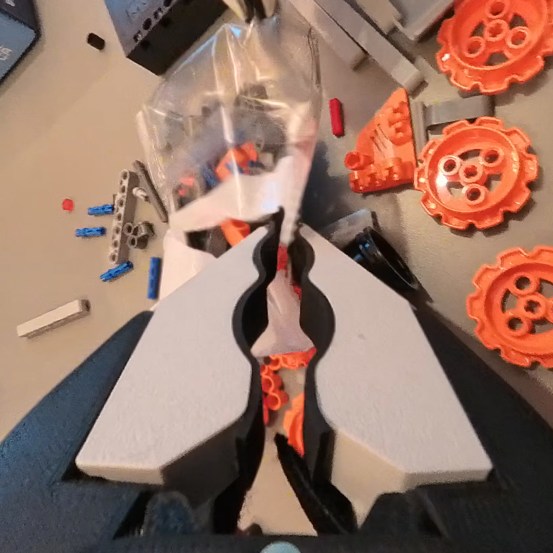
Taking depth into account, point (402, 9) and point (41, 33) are 269 mm apart.
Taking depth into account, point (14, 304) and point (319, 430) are 317 mm apart.
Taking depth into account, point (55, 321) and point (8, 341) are 72 mm apart.
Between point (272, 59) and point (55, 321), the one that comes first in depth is point (272, 59).
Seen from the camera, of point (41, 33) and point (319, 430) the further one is point (41, 33).
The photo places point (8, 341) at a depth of 321 mm.
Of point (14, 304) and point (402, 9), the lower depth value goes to point (402, 9).
